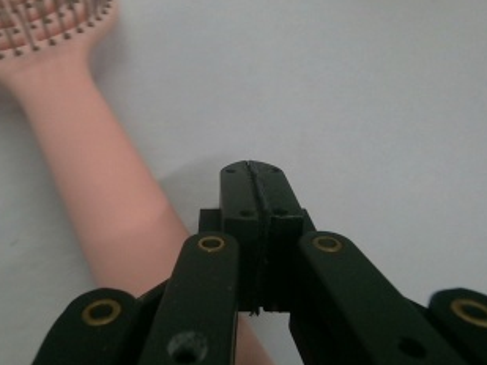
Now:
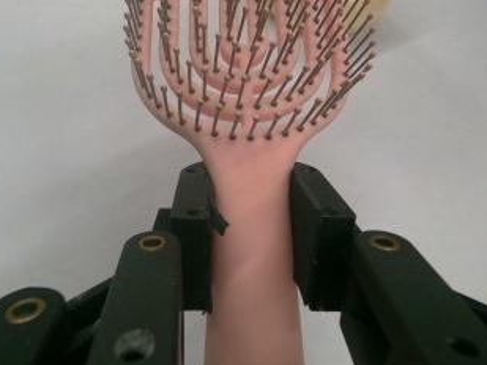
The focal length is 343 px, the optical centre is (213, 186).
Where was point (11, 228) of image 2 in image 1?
out of view
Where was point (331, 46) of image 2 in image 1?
out of view
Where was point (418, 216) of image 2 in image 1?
[351, 57]
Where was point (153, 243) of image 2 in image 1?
on the gripper
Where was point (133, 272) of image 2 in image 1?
on the gripper
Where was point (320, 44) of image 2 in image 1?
out of view
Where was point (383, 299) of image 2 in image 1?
on the gripper
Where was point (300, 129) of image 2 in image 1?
moved
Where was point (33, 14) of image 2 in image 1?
out of view
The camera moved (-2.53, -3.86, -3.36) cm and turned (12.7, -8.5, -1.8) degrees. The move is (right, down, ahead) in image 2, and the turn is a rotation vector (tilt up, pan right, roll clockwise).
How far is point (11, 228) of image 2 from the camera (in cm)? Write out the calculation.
Match in image 1: out of view, so can't triangulate
Depth by eye: about 16.6 cm
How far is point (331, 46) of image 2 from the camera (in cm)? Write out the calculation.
Match in image 1: out of view, so can't triangulate
Depth by eye: about 9.4 cm
